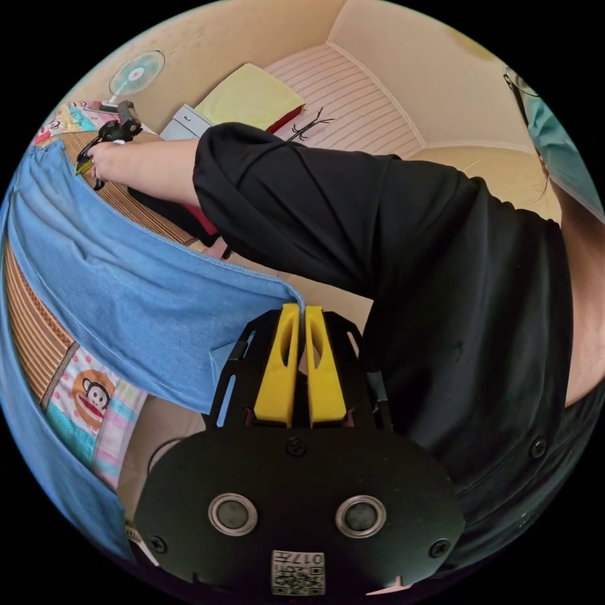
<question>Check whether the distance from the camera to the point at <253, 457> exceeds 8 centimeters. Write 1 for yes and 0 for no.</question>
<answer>0</answer>
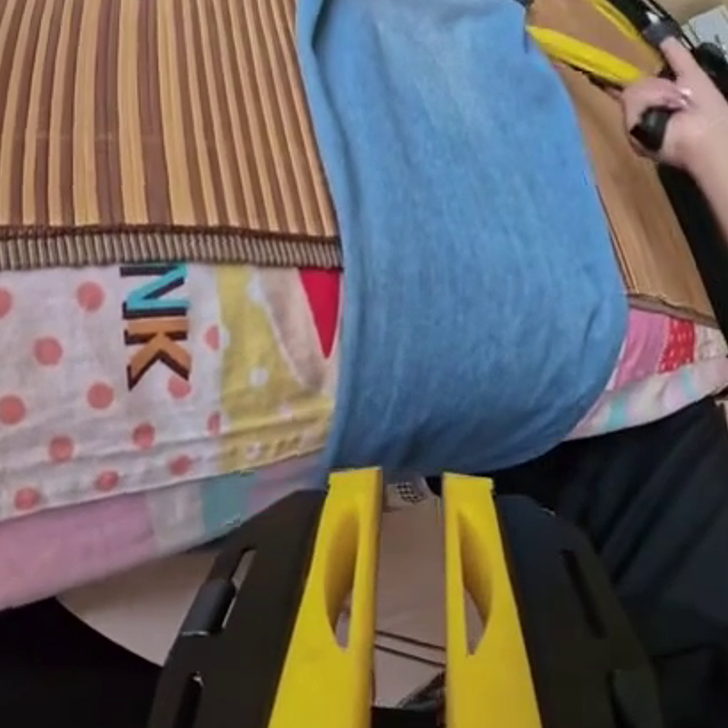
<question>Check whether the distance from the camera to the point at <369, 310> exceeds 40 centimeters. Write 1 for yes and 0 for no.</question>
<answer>0</answer>
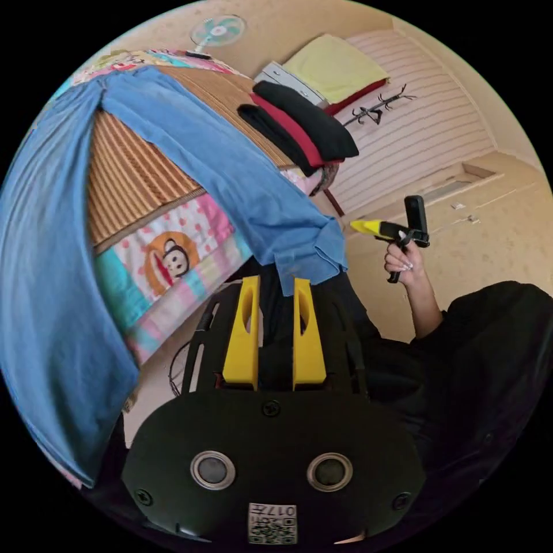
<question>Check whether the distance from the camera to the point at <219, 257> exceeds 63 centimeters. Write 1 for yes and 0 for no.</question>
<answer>0</answer>
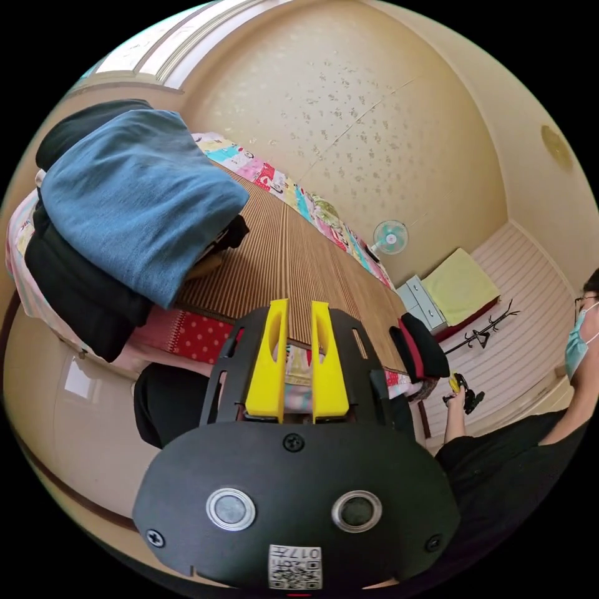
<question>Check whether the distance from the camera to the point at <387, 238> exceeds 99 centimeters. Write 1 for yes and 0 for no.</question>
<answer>1</answer>
